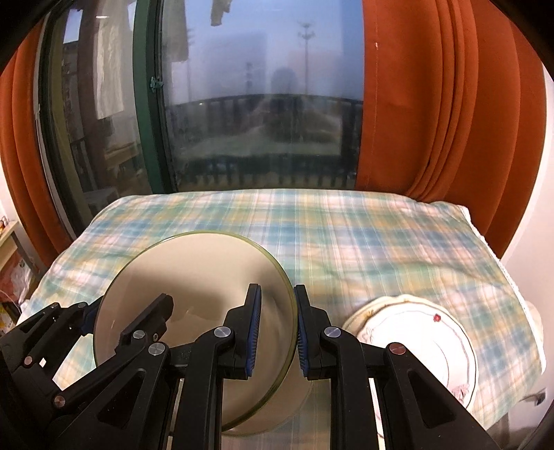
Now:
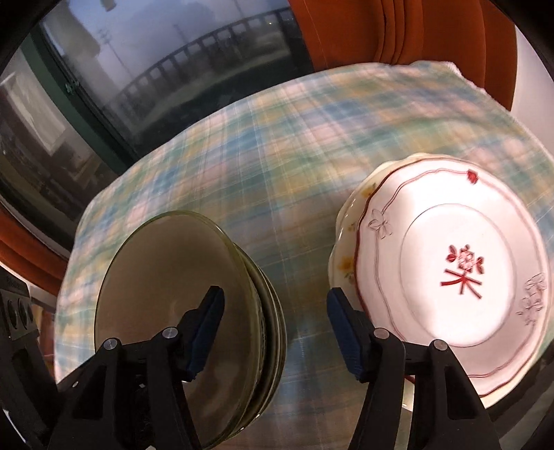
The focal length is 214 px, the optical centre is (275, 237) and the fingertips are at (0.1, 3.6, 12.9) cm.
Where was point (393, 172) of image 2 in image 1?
[386, 306]
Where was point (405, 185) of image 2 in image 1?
[391, 315]
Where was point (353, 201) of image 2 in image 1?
[356, 318]
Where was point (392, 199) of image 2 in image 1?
[380, 323]
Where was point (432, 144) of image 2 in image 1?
[421, 285]
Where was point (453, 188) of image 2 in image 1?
[421, 323]
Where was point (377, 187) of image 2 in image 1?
[373, 313]
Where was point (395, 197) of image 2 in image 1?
[383, 322]
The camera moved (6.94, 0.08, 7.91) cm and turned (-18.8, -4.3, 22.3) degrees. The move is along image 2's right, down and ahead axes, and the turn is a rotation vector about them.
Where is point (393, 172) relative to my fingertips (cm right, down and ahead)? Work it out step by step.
Match in image 1: (386, 306)
Lens distortion: too large to triangulate
Estimated depth ≈ 14.1 cm
Right of the camera ≈ 9.1 cm
Down from the camera ≈ -5.0 cm
Offset = (right, down, depth) - fingertips = (9.1, -5.0, 14.1) - (0.1, 3.6, 12.9) = (9.0, -8.6, 1.2) cm
Would the fingertips close on that exact spot? no
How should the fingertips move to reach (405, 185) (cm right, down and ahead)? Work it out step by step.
Match in image 1: (391, 315)
Lens distortion: too large to triangulate
Estimated depth ≈ 13.6 cm
Right of the camera ≈ 9.8 cm
Down from the camera ≈ -4.0 cm
Offset = (right, down, depth) - fingertips = (9.8, -4.0, 13.6) - (0.1, 3.6, 12.9) = (9.7, -7.6, 0.7) cm
Would the fingertips close on that exact spot? no
